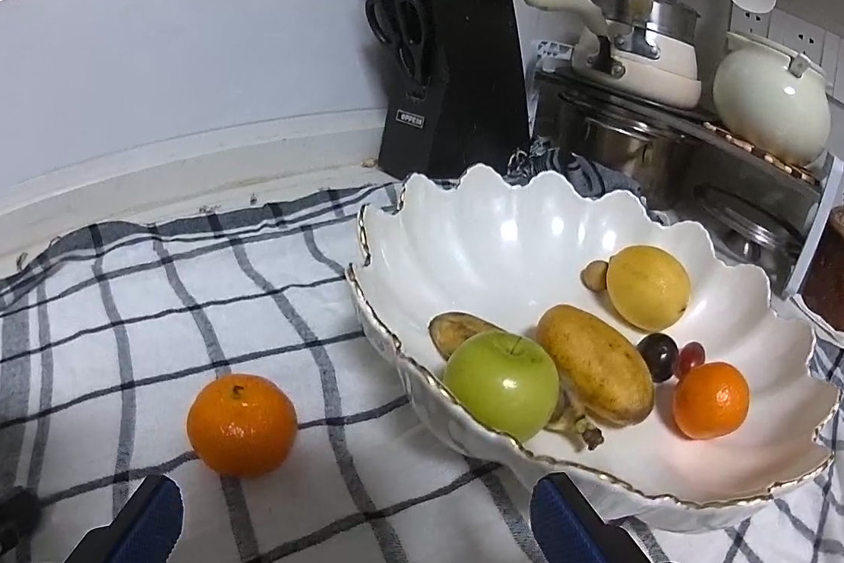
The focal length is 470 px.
After rotating the image a quarter turn to the left, would the green apple sit below or above the loose orange seen at (241, 424)?
Answer: above
To keep a tool well away from the green apple, on which side of the loose orange seen at (241, 424) should it wait, right or left in the image?
Answer: left
Would the loose orange seen at (241, 424) need a longer hook than the knife block seen at (455, 88) to pull it in to the camera?
Answer: no
If the arm drove the camera straight at either of the knife block seen at (455, 88) or the green apple at the same speed, which would leave more time to stop before impact?
Answer: the knife block
